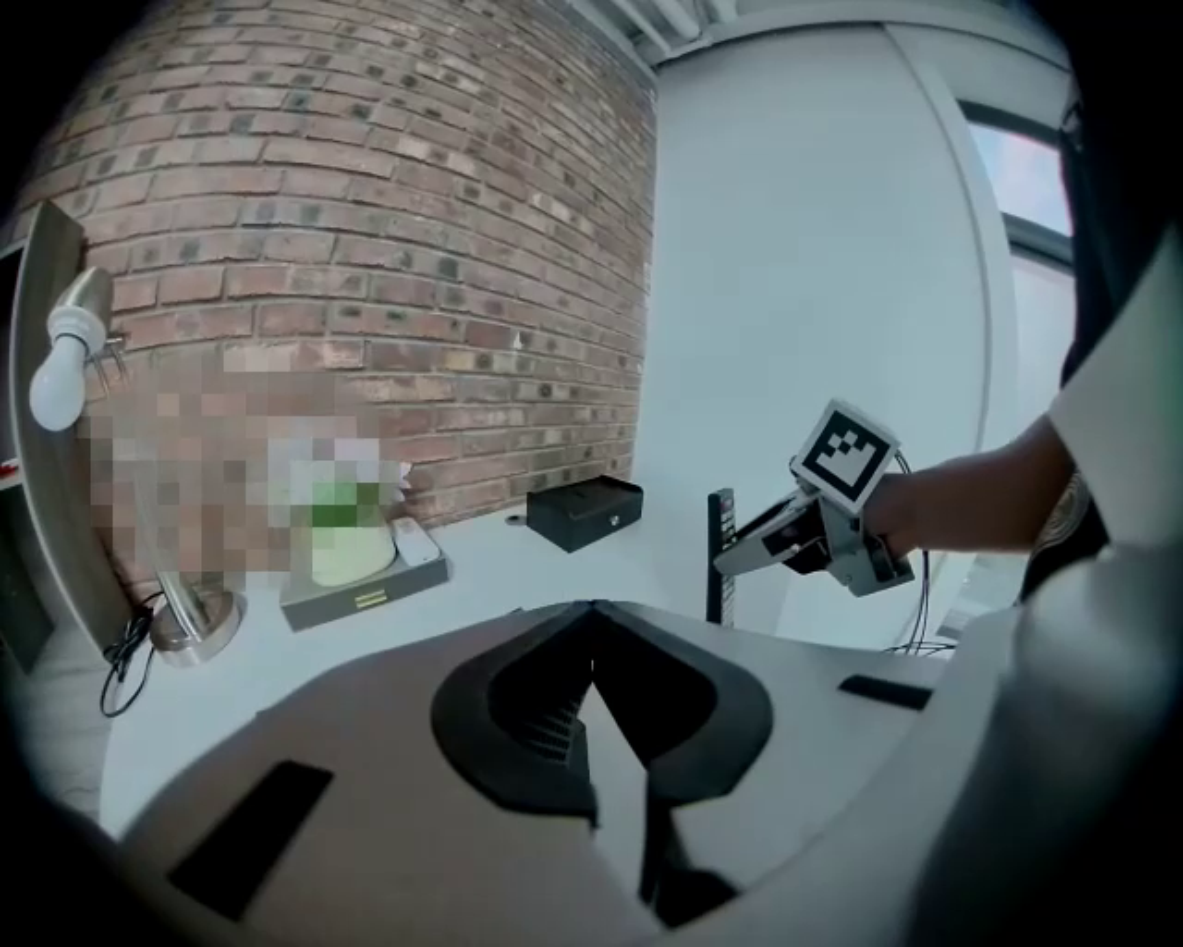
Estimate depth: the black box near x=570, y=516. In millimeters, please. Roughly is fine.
504 millimetres
